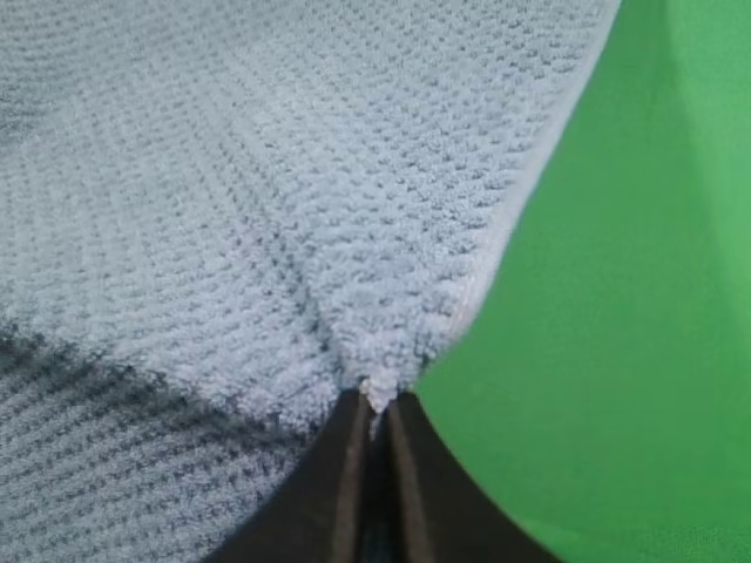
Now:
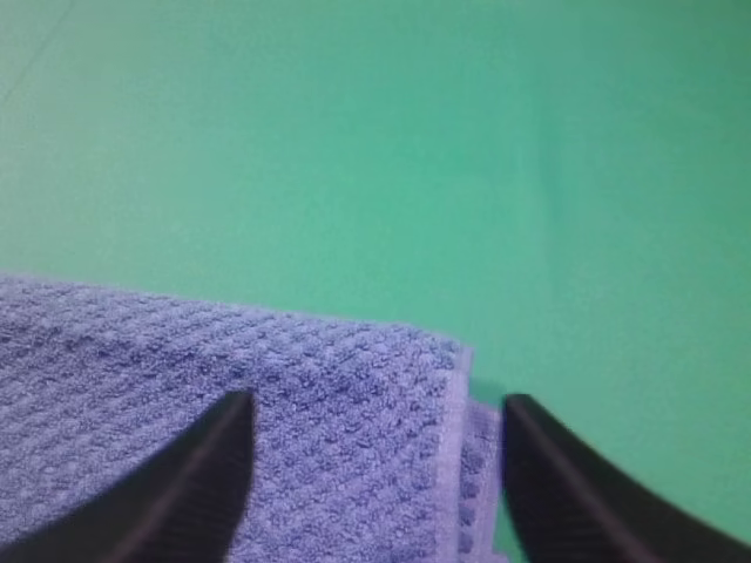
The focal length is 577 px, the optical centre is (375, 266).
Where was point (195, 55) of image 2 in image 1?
out of view
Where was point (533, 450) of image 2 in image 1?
on the gripper
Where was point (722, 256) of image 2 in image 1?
out of view
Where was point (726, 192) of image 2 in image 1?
out of view
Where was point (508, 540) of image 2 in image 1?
on the gripper
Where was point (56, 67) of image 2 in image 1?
out of view
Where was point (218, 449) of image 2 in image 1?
on the gripper
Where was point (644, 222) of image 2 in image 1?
out of view
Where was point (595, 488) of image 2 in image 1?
on the gripper
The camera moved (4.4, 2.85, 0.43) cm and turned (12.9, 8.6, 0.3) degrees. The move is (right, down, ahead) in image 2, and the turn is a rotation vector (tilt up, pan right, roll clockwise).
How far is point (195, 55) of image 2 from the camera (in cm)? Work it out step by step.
Match in image 1: out of view, so can't triangulate
Depth by eye ≈ 31.6 cm
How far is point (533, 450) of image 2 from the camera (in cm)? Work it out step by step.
Match in image 1: it moves with the camera, so can't triangulate
Depth by eye ≈ 9.3 cm
